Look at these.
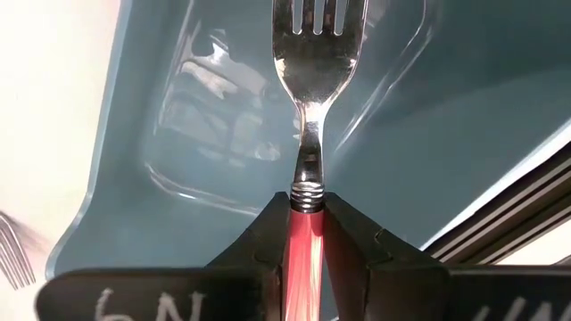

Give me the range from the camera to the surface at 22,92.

15.5 centimetres.

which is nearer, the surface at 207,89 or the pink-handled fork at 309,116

The pink-handled fork at 309,116.

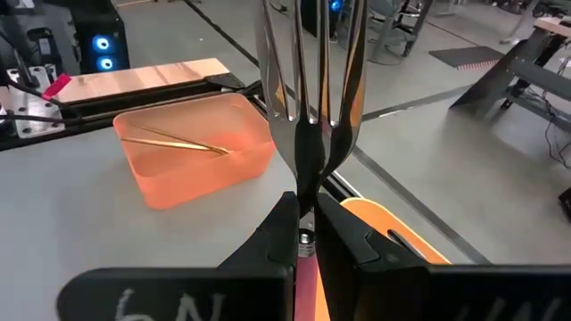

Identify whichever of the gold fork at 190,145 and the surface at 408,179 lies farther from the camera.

The surface at 408,179.

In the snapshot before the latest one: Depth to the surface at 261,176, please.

20.2 centimetres.

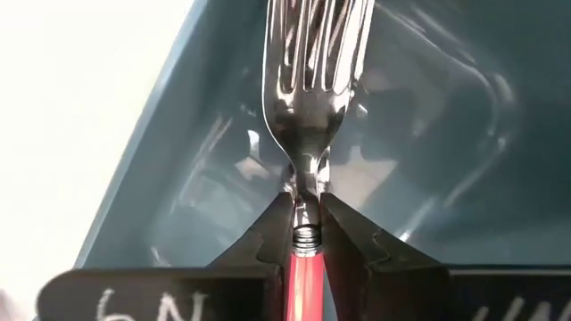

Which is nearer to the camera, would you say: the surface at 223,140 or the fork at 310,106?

The fork at 310,106.

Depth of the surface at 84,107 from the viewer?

13.7 centimetres.

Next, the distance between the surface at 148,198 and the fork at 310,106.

9.7 centimetres.

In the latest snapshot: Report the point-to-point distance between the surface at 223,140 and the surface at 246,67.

3.6 centimetres.

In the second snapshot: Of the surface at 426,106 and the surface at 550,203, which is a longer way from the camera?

The surface at 426,106.

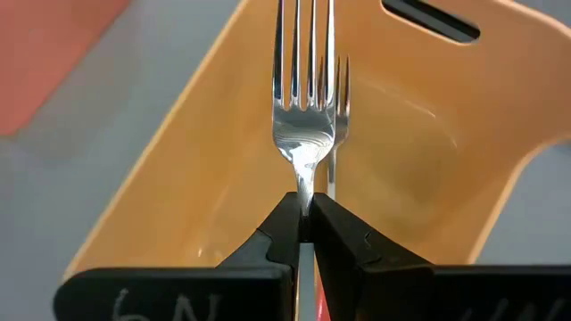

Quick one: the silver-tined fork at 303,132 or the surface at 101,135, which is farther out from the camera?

The surface at 101,135.

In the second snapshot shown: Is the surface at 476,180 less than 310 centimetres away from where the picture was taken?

Yes.

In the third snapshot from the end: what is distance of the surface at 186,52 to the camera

253.9 centimetres.

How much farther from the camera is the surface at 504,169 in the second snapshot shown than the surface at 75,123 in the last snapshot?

180.4 centimetres.

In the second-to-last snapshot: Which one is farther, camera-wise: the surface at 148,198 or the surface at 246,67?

The surface at 148,198.

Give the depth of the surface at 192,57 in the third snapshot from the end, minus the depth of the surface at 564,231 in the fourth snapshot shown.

231.6 centimetres.

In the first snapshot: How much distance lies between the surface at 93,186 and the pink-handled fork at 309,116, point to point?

10.9 centimetres.

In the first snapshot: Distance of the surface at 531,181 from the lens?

22.2 centimetres.

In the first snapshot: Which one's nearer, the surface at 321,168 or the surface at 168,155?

The surface at 321,168.

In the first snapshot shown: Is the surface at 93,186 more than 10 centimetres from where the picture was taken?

Yes.

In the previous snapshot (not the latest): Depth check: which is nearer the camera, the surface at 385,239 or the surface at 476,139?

The surface at 385,239.

